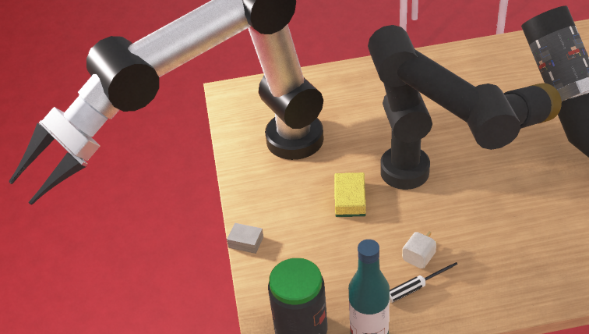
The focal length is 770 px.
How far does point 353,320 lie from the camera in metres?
1.150

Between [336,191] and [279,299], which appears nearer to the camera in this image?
[279,299]

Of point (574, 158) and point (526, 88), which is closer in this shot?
point (526, 88)

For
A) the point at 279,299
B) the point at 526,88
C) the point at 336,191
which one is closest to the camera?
the point at 279,299

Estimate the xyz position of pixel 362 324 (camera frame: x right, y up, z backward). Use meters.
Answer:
(0.101, -0.233, -1.138)

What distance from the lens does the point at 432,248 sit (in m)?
1.302

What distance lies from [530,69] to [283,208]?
2.153 feet

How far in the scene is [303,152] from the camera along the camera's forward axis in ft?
4.959

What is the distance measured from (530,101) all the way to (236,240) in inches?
21.70

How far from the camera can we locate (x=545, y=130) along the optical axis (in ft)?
5.032

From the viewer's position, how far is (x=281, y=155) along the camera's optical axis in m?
1.522

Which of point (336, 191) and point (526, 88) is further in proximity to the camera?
point (336, 191)

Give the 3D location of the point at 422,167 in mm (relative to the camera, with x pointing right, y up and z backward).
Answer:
(240, -1, -1436)

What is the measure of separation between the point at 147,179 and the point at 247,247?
1589 mm

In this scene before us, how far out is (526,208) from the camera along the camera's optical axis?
1.391 metres

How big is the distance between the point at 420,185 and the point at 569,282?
0.319 metres

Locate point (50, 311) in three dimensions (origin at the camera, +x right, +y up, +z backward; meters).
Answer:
(-0.786, -0.465, -2.474)

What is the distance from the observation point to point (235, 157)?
1.544 meters

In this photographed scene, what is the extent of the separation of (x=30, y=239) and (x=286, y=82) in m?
1.634

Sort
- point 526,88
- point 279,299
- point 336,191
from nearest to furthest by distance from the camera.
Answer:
point 279,299
point 526,88
point 336,191

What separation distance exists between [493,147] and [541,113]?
127mm

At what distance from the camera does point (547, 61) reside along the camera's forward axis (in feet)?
4.579

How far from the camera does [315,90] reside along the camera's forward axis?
1.440 metres
